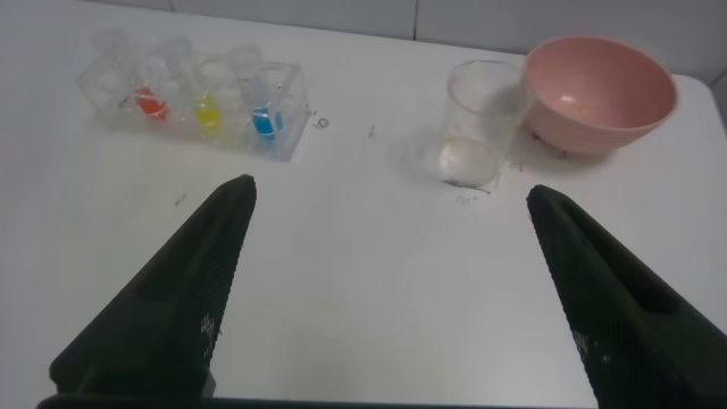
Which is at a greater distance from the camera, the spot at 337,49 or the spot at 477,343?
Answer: The spot at 337,49 is further.
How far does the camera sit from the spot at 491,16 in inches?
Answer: It's about 19.1 inches away.
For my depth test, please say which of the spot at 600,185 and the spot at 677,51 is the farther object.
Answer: The spot at 677,51 is the farther one.
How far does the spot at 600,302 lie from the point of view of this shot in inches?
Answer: Depth: 3.2 inches.
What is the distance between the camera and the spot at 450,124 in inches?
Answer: It's about 14.2 inches away.
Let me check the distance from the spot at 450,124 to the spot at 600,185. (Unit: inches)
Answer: ~7.1 inches
